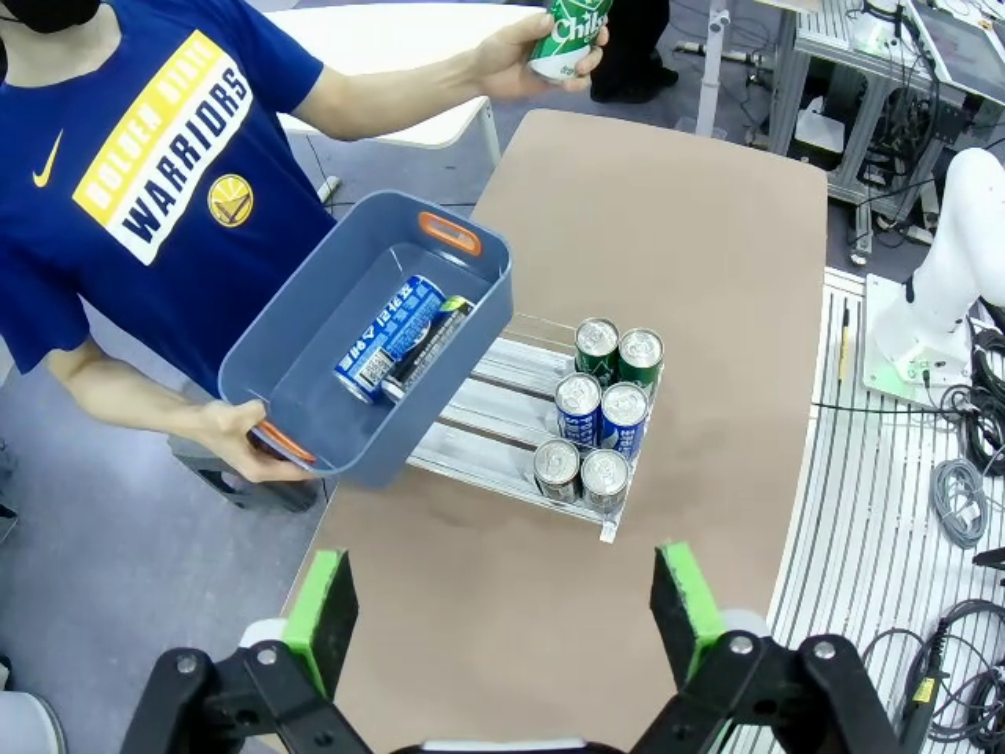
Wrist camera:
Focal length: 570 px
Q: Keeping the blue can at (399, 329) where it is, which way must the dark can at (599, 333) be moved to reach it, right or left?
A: left
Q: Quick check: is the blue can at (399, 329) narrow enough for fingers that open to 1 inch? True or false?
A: false
